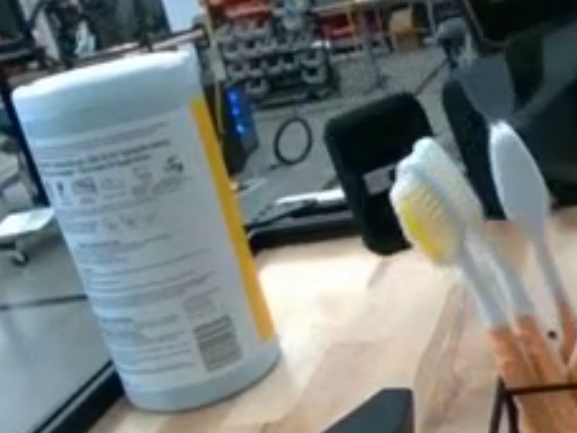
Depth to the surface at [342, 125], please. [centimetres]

32.9 cm

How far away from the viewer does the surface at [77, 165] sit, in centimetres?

50.8 cm

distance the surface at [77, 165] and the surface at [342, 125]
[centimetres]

22.6 cm

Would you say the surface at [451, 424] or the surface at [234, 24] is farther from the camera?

the surface at [234, 24]

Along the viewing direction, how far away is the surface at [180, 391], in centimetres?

52.8 cm

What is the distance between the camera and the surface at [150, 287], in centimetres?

52.1 cm

